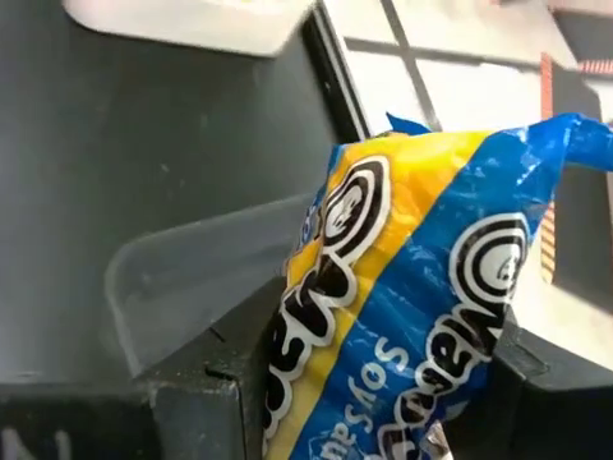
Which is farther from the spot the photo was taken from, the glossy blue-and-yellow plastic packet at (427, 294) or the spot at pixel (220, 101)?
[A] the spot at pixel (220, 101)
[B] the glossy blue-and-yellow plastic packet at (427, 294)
A
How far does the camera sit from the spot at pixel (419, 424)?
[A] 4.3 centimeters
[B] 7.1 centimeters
B
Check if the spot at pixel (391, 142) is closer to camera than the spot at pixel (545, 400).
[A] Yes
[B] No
B
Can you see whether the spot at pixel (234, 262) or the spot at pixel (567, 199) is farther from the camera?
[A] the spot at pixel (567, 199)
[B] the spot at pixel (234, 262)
A
